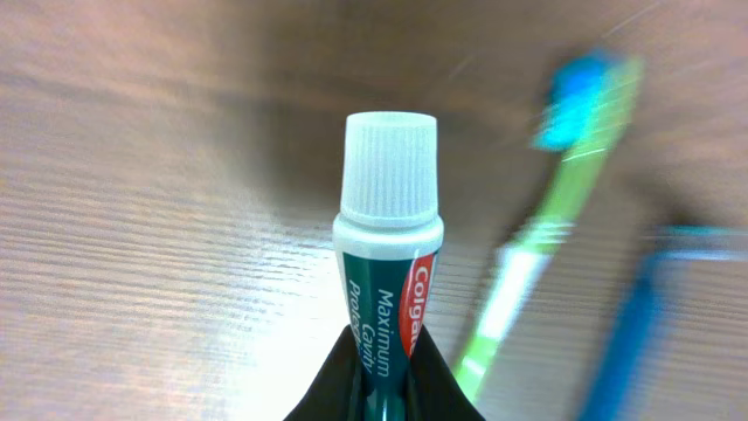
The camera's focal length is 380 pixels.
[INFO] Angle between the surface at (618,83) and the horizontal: 3°
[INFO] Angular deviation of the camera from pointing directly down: 13°
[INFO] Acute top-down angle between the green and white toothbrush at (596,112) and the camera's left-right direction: 75°
